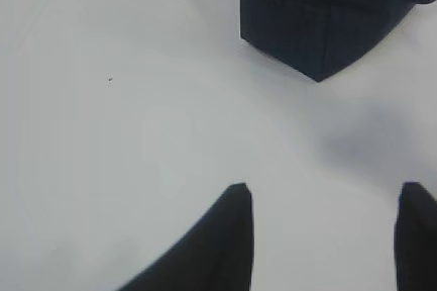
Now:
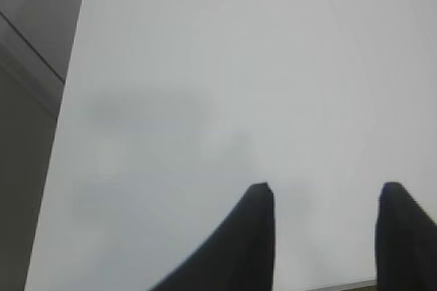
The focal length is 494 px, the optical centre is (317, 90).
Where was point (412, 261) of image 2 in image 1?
on the gripper
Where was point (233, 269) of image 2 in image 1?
on the gripper
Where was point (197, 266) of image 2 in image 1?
on the gripper
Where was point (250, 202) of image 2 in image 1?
on the gripper
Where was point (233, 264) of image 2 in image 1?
on the gripper
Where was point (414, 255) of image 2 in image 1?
on the gripper
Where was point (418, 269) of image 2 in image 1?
on the gripper
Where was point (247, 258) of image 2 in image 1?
on the gripper
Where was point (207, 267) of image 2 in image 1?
on the gripper
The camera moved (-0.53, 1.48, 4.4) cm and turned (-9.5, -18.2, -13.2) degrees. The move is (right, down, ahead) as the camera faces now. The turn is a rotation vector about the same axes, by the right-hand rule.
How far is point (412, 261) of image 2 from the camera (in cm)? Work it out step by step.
Same point in image 1: it moves with the camera, so can't triangulate
Depth by eye: about 8.6 cm
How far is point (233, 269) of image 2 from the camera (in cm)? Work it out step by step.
Same point in image 1: it moves with the camera, so can't triangulate
Depth by eye: about 8.1 cm
